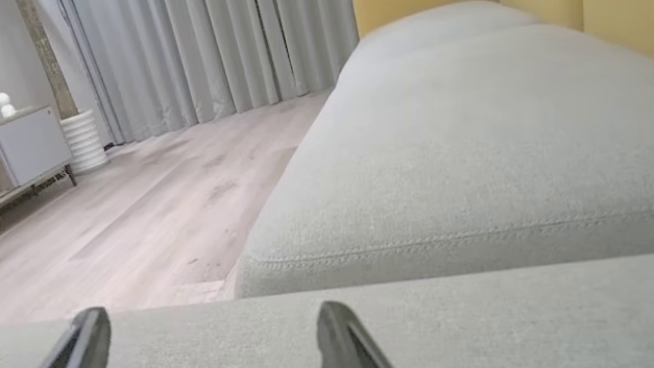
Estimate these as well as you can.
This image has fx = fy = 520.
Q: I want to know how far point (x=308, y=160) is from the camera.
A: Approx. 77.5 cm.
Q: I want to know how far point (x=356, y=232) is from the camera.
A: Approx. 53.3 cm.
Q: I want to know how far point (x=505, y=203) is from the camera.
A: Approx. 51.4 cm.
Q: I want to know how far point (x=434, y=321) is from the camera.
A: Approx. 30.4 cm.
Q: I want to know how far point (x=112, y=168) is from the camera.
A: Approx. 316.9 cm.
